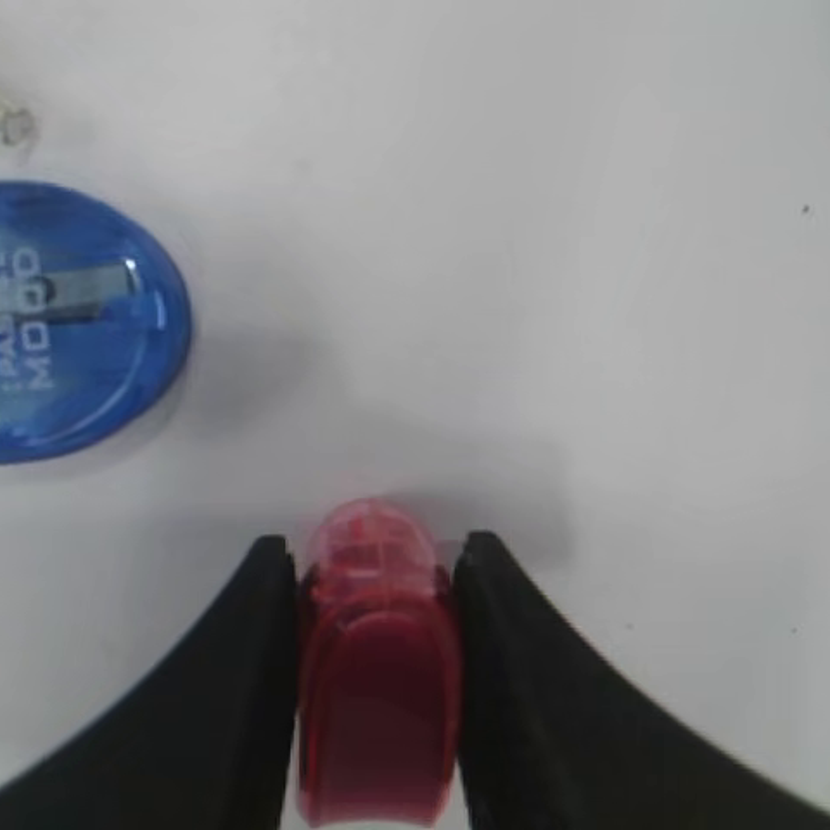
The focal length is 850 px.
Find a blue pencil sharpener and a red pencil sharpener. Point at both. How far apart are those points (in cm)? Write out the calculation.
Blue pencil sharpener: pixel (19, 329), depth: about 10.9 cm
Red pencil sharpener: pixel (372, 668), depth: about 9.8 cm
Difference in the image plane: about 6.0 cm
Depth difference = 10.9 - 9.8 = 1.1 cm
Total distance = sqrt(difference in the image plane^2 + depth difference^2) = sqrt(6.0^2 + 1.1^2) = 6.1 cm
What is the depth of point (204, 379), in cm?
12.9
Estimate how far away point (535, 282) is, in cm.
13.4
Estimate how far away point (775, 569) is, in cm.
14.2
